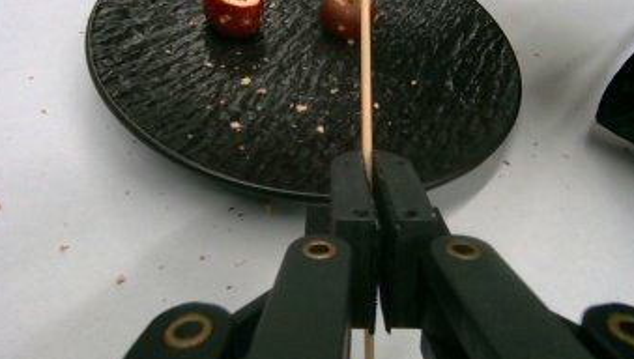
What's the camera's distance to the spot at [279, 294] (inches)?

The range from the camera to the spot at [279, 294] is 2.4 inches.

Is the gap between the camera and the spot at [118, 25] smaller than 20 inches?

yes

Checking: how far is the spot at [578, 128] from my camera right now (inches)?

From the viewpoint of this photo, the spot at [578, 128] is 8.4 inches away.

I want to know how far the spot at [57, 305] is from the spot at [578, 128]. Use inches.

The distance of the spot at [57, 305] from the spot at [578, 128] is about 9.8 inches.

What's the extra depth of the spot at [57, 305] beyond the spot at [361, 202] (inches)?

The camera's distance to the spot at [57, 305] is greater than its distance to the spot at [361, 202] by 1.9 inches.

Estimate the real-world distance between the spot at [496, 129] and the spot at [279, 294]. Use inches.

The 3D distance between the spot at [496, 129] and the spot at [279, 294] comes to 5.7 inches.

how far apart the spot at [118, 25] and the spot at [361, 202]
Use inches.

Between the spot at [118, 25] and the spot at [361, 202], the distance is 6.4 inches.

